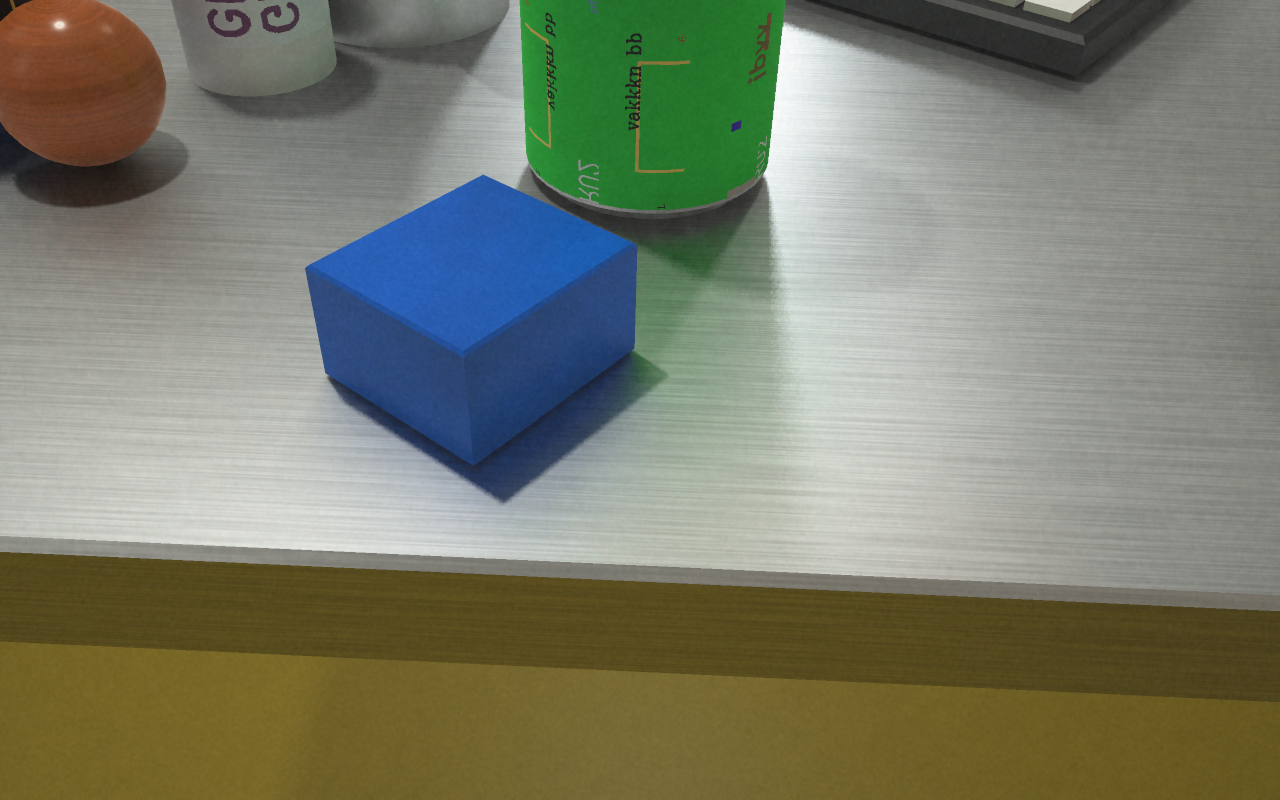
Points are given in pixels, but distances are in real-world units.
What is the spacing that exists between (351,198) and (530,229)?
0.083 metres

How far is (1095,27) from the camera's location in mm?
363

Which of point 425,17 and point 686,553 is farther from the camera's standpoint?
point 425,17

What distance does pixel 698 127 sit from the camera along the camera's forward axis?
0.275 m

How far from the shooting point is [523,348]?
0.217 m

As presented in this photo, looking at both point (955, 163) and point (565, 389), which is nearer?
point (565, 389)

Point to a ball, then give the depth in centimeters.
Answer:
(78,81), 27.9 centimeters

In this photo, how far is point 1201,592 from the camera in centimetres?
20.2

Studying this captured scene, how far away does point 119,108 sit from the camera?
28.7cm

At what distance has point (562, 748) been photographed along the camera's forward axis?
3.691 feet

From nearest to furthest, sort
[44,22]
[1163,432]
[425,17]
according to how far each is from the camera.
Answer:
[1163,432] < [44,22] < [425,17]

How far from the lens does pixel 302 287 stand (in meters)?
0.266

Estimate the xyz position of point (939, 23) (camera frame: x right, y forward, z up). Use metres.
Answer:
(0.100, 0.383, 0.126)

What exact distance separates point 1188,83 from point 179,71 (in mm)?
318

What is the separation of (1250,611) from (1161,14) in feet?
0.932

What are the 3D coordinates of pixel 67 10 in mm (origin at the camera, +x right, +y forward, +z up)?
(-141, 282, 96)

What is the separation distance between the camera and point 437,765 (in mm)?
1107

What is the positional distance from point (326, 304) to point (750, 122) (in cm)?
11.8
